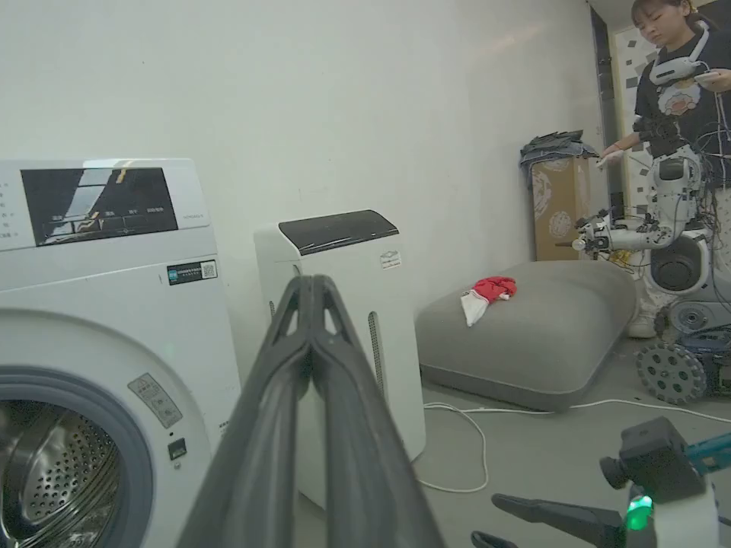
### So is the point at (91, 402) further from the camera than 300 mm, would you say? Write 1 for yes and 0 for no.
1

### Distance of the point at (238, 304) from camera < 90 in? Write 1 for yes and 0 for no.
1

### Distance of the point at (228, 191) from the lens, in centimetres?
102.5 cm

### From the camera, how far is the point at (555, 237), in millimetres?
2225 mm

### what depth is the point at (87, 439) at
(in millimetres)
418 mm

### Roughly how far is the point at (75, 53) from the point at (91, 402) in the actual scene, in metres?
0.829 m

